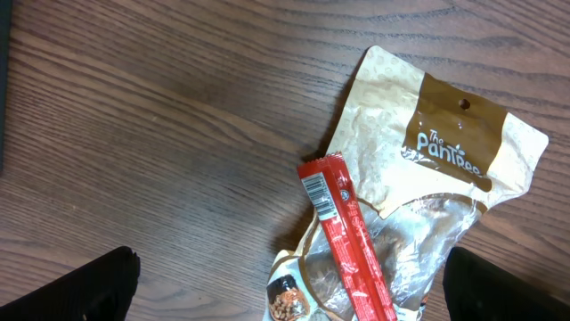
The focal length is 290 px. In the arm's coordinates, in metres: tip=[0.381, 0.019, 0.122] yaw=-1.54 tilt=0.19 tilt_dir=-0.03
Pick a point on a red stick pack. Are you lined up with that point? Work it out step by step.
Red stick pack: pixel (323, 174)
Spot straight below the gripper: (283, 160)
Offset right in the picture ≈ 0.028 m
Offset up in the picture ≈ -0.005 m
Picture right, in the arm's axes = (cos(yaw), sin(yaw)) = (cos(-1.54), sin(-1.54)) = (0.031, -1.000)
Picture up, in the arm's axes = (-sin(yaw), cos(yaw)) = (1.000, 0.031)
Move = offset right * picture right + offset up * picture up = 0.028 * (0.031, -1.000) + (-0.005) * (1.000, 0.031) = (-0.004, -0.028) m
Goal = tip + move = (0.381, 0.019) + (-0.004, -0.028) = (0.377, -0.009) m
Distance to move = sqrt((-0.004)^2 + (-0.028)^2) = 0.028 m
Lined up (within 0.02 m)? 0.028 >= 0.02, so no
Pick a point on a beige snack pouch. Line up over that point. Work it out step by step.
Beige snack pouch: pixel (442, 152)
Spot straight below the gripper: (283, 160)
Offset right in the picture ≈ 0.106 m
Offset up in the picture ≈ 0.012 m
Picture right, in the arm's axes = (cos(yaw), sin(yaw)) = (cos(-1.54), sin(-1.54)) = (0.031, -1.000)
Picture up, in the arm's axes = (-sin(yaw), cos(yaw)) = (1.000, 0.031)
Move = offset right * picture right + offset up * picture up = 0.106 * (0.031, -1.000) + 0.012 * (1.000, 0.031) = (0.015, -0.106) m
Goal = tip + move = (0.381, 0.019) + (0.015, -0.106) = (0.396, -0.087) m
Distance to move = sqrt(0.015^2 + (-0.106)^2) = 0.107 m
Lined up already (within 0.02 m)? 0.107 >= 0.02, so no
